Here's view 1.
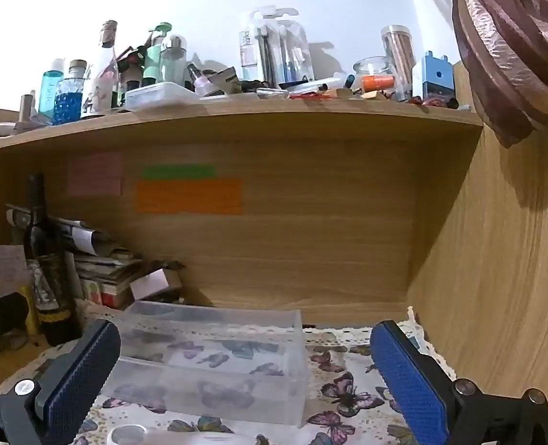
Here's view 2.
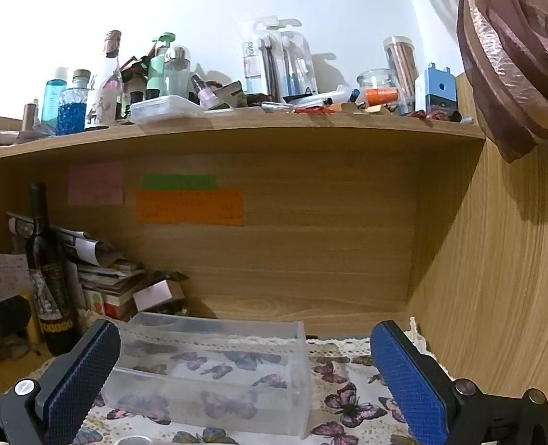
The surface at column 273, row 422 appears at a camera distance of 28.5 centimeters.
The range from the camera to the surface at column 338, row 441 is 25.9 centimeters.
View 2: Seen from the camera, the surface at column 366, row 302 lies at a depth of 53.5 centimeters.
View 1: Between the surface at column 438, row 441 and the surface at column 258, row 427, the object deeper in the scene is the surface at column 258, row 427.
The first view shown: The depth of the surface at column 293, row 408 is 28.6 centimeters.
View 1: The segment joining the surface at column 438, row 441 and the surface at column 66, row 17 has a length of 92.6 centimeters.
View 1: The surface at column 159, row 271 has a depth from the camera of 47.8 centimeters.
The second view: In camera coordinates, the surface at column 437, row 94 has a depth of 33.3 centimeters.
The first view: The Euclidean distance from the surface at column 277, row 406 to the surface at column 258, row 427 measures 3.3 centimeters.
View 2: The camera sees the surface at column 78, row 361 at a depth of 6.9 centimeters.
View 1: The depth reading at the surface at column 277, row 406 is 28.6 centimeters.
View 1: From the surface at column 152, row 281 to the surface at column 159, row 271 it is 2.1 centimeters.
